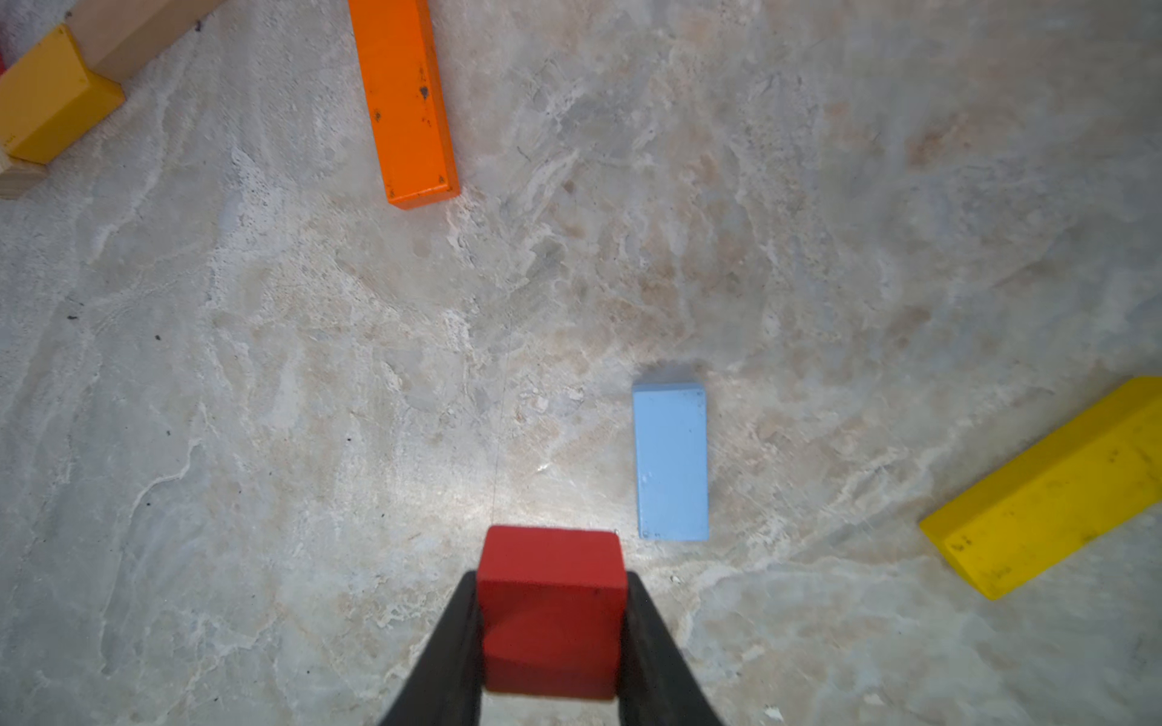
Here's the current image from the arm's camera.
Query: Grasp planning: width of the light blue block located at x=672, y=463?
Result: That'd be about 28 millimeters.
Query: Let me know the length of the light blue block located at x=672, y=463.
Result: I make the light blue block located at x=672, y=463 about 62 millimeters.
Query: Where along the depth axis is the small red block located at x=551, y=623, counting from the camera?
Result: I'd estimate 81 millimeters.
